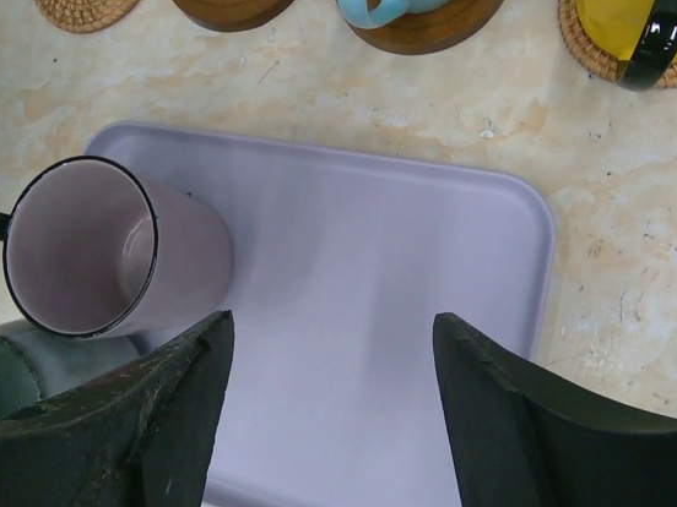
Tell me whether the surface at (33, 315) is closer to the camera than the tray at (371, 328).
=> Yes
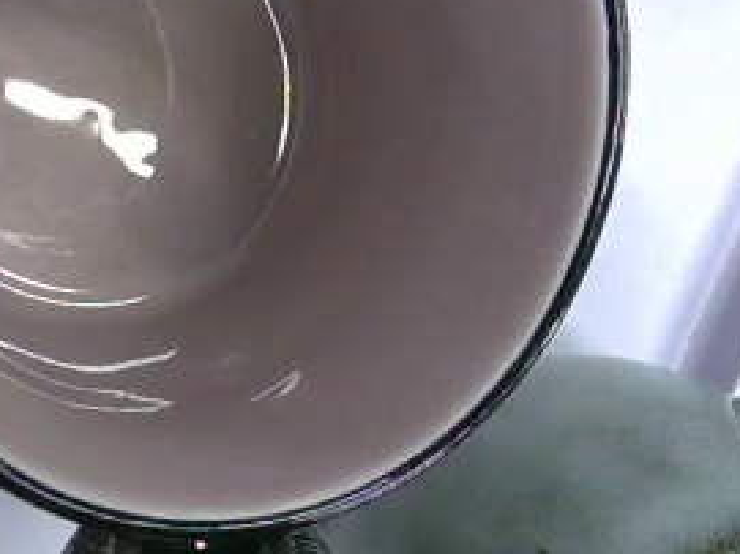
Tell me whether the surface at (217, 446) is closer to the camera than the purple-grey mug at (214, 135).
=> Yes
